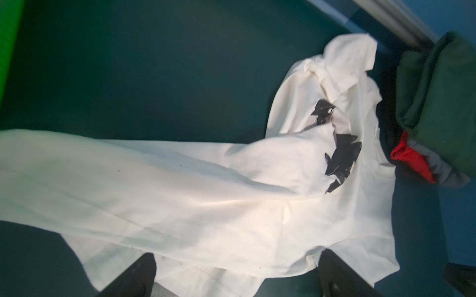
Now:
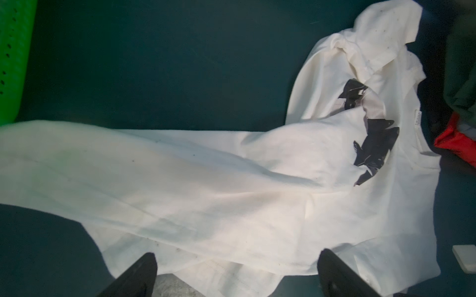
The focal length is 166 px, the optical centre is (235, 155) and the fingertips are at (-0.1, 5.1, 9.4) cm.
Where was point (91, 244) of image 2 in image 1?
[71, 256]
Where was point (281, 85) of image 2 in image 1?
[261, 101]
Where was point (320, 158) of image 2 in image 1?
[295, 169]
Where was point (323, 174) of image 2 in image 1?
[298, 183]
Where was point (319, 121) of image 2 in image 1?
[295, 135]
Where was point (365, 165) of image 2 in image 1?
[334, 174]
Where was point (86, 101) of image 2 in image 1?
[71, 111]
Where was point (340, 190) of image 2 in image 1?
[313, 197]
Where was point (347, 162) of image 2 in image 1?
[319, 172]
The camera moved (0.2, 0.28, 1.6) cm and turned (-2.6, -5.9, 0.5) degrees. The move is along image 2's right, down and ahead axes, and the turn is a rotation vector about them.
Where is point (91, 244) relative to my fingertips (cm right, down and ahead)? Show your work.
In image 1: (71, 256)
Lens distortion: small
Corrected for the turn = (71, 256) rotated by (2.6, 5.9, -0.5) degrees = (106, 239)
Shift in x = 106 - 91 = 15 px
Pixels from centre = 106 - 235 = -129 px
Depth = (focal length * move right - pixels from centre * move ahead) / shift = (166 * 0.2 - (-129) * 1.6) / 15 = (33.2 - (-206.4)) / 15 = 239.6 / 15 = 16.0 cm
Right of the camera: about -13.9 cm
Down from the camera: about 8.1 cm
From the fingertips = (right, down, depth) - fingertips = (-13.9, 8.1, 16.0) - (-0.1, 5.1, 9.4) = (-13.8, 3.0, 6.6) cm
Between the fingers? no
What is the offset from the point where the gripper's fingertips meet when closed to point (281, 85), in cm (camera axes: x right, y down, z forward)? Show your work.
In image 1: (261, 101)
Lens distortion: small
Corrected for the turn = (261, 101) rotated by (2.6, 5.9, -0.5) degrees = (279, 91)
Shift in y = 91 - 85 = 6 px, too small to triangulate
Depth: about 24.7 cm
Right of the camera: about 6.9 cm
Down from the camera: about -9.9 cm
From the fingertips = (right, down, depth) - fingertips = (6.9, -9.9, 24.7) - (-0.1, 5.1, 9.4) = (7.0, -15.0, 15.3) cm
Between the fingers? no
